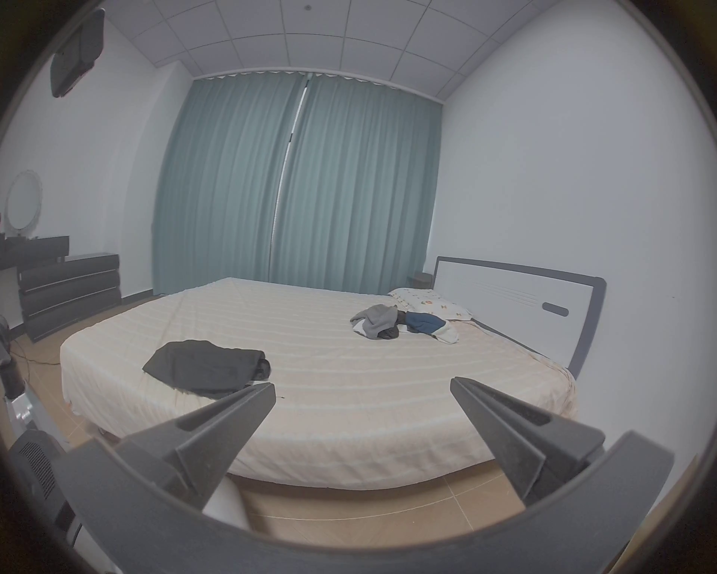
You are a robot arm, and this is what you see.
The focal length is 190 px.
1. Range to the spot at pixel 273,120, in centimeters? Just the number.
156.0
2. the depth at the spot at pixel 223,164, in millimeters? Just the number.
1568
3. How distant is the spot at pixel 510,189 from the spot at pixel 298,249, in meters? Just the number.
1.853
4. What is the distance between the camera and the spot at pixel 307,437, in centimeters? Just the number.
32.9
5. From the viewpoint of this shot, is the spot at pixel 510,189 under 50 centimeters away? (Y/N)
N
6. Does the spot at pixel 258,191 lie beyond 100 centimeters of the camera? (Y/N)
Y
